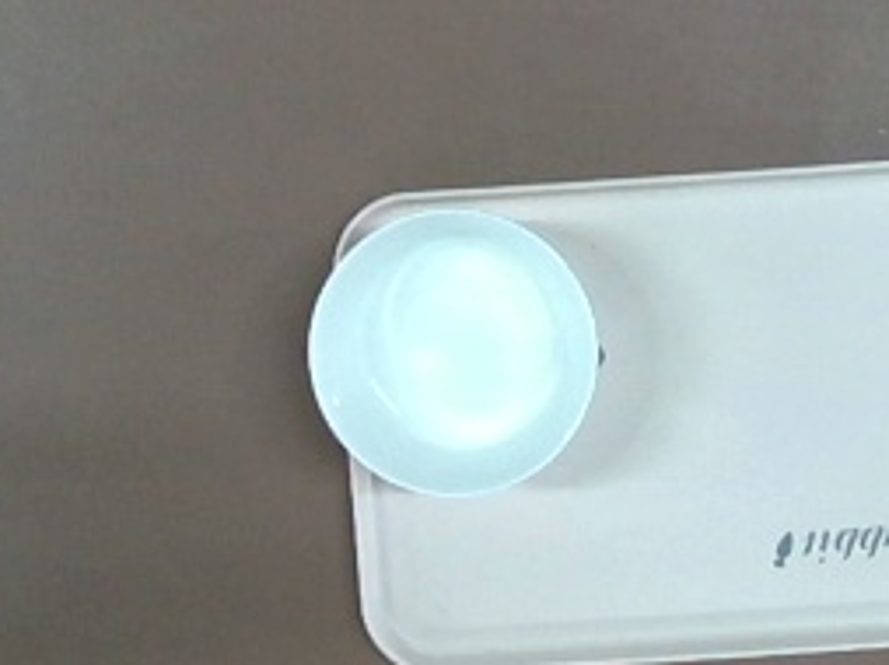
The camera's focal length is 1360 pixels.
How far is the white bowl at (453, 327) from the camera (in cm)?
57.3
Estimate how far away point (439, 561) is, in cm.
61.9
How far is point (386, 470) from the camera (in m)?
0.571
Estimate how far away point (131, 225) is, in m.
0.610
